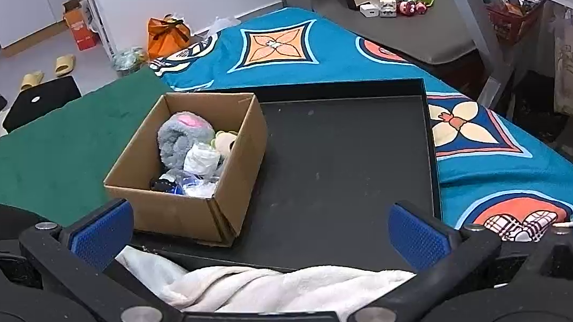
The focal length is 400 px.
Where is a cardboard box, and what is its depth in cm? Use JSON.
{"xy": [214, 220], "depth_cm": 42.8}
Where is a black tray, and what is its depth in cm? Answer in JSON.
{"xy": [350, 150], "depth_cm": 56.3}
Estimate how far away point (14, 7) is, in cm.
239.7
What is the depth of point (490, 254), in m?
0.073
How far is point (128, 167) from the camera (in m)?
0.503
